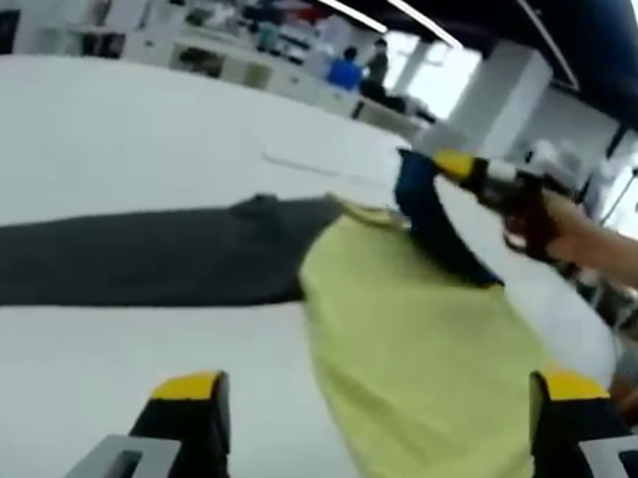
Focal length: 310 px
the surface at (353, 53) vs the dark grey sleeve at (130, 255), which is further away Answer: surface at (353, 53)
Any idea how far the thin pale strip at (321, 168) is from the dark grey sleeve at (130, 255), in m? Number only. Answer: 0.4
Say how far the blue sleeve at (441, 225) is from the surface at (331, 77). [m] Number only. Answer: 2.6
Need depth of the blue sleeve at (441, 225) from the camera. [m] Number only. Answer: 0.4
